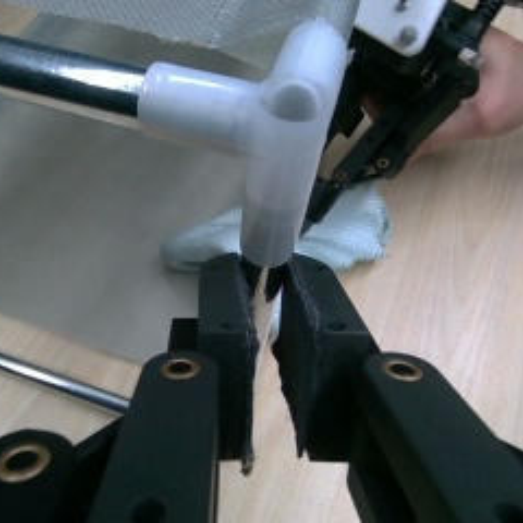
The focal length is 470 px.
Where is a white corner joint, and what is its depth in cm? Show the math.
Pixel: (260, 123)
Edge pixels: (141, 100), (321, 151)
Size in the image = sqrt((321 - 141)**2 + (151 - 100)**2) = 187 px
Actual size ~ 3.1 cm
Distance = focal length * actual size / size in the image = 470 * 3.1 / 187 = 7.8 cm
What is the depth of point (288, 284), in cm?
10.1
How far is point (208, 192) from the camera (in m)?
0.32
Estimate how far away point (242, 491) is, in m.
0.23
